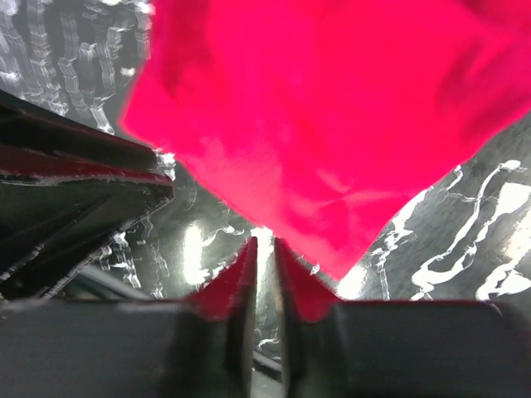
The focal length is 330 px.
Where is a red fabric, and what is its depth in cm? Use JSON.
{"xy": [316, 112], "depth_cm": 18.3}
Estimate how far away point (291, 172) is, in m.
0.197
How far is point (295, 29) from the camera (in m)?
0.168
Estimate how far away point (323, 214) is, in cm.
20.2
